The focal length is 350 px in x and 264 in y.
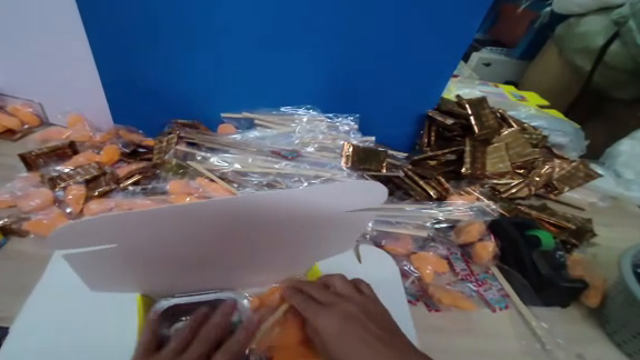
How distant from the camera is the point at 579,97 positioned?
134.8 centimetres

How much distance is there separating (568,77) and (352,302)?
4.850 ft

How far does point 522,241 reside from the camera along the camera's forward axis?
544 millimetres

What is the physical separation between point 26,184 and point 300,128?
1.503 ft

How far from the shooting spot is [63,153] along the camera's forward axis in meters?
0.587

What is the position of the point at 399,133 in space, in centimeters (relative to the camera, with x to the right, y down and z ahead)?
(14.9, -12.2, 69.8)

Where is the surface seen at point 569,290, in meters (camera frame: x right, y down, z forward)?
(0.326, 0.193, 0.525)

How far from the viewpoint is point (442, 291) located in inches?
19.16

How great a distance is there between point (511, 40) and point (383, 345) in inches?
77.45

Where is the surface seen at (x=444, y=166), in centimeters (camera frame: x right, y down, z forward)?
(21.3, -3.4, 64.6)

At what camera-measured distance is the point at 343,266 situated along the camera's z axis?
482 mm

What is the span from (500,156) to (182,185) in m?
0.557

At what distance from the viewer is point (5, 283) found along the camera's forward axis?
40.0 centimetres

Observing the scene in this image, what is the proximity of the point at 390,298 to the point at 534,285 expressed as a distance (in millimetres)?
206

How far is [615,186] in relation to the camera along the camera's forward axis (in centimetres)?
73.8

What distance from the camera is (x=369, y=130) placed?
27.14 inches

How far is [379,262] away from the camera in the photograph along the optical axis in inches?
19.69

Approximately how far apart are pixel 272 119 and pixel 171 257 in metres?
0.405
